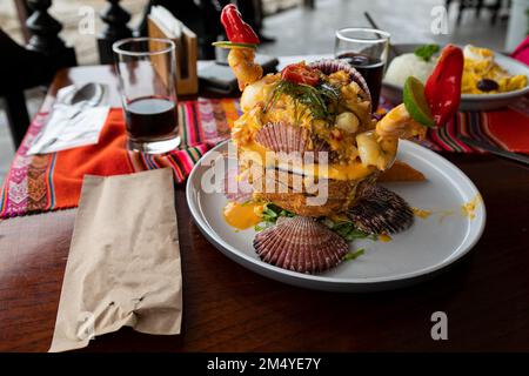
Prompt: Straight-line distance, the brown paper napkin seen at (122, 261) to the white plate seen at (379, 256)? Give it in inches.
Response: roughly 8.6 inches

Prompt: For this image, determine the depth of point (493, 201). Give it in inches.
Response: roughly 29.1 inches

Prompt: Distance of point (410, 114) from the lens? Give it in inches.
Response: roughly 22.0 inches

